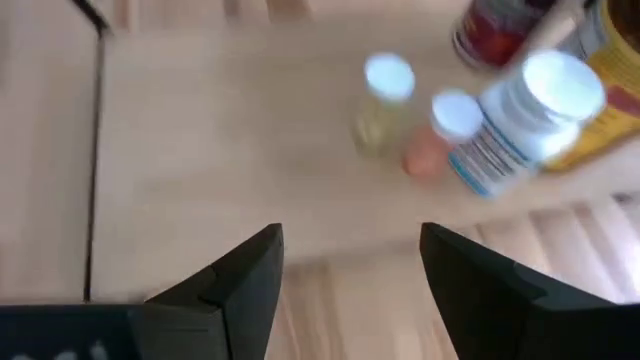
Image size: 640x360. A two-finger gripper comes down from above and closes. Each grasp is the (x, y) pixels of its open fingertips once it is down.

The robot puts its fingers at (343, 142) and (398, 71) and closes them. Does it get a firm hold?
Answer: Yes

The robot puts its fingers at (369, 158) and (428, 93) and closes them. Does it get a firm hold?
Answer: No

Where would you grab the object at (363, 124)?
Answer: [[333, 125], [414, 86]]

